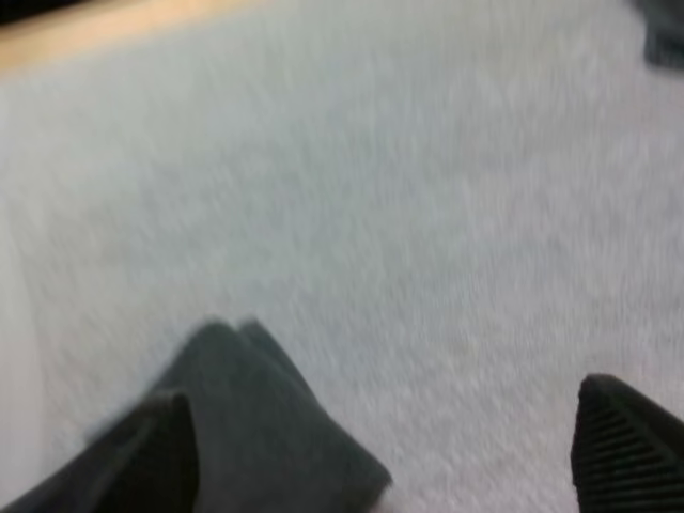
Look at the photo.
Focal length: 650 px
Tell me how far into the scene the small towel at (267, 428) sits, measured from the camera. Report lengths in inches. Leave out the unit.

15.1

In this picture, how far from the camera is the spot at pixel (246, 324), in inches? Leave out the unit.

17.2

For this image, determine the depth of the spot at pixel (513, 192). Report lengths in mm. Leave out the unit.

492

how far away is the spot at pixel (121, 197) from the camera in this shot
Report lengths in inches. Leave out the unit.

20.7

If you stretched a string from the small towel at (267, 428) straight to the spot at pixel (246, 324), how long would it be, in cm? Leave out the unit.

8.1

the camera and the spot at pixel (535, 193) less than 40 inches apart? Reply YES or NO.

YES.

